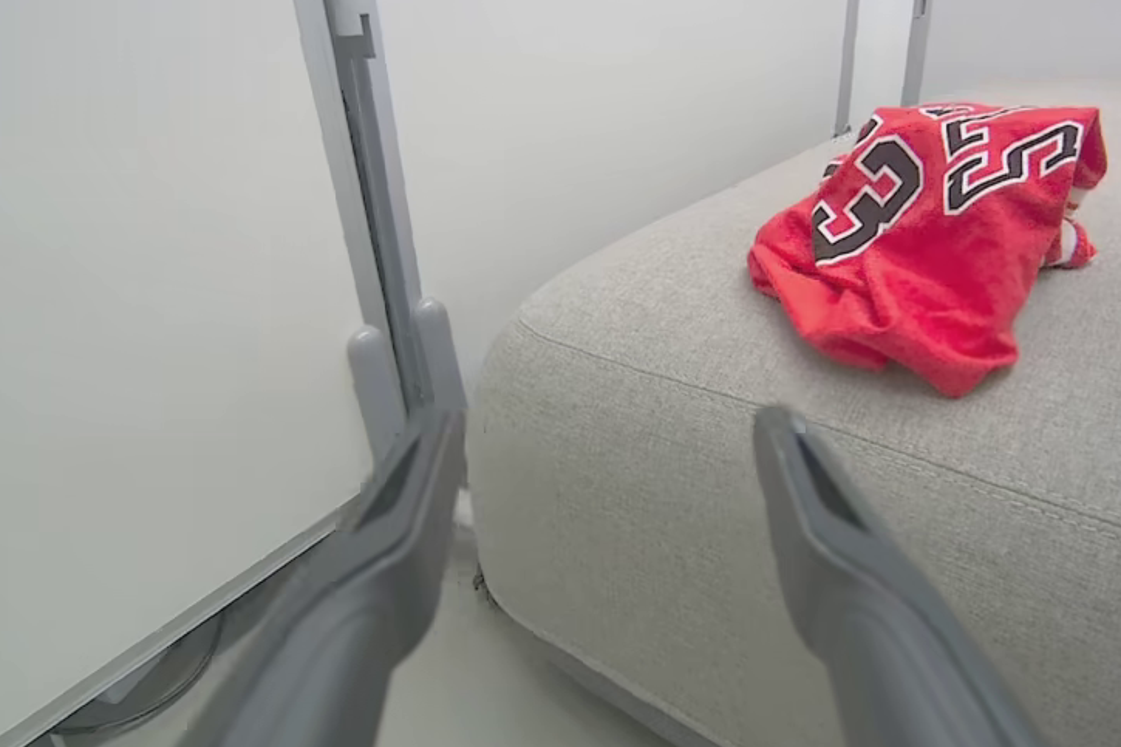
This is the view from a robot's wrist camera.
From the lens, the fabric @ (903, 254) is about 14.7 inches away.
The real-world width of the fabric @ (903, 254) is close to 6.2 inches.
